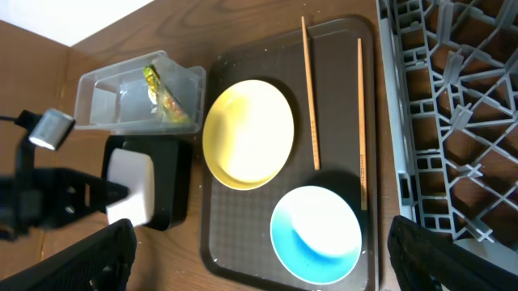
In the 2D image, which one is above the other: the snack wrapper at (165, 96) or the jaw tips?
The snack wrapper at (165, 96) appears above the jaw tips in the 2D image.
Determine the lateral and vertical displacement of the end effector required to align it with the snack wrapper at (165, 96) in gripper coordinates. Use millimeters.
Shift 164 mm to the left and 45 mm down.
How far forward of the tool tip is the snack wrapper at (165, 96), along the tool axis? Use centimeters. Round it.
Close to 38 cm.
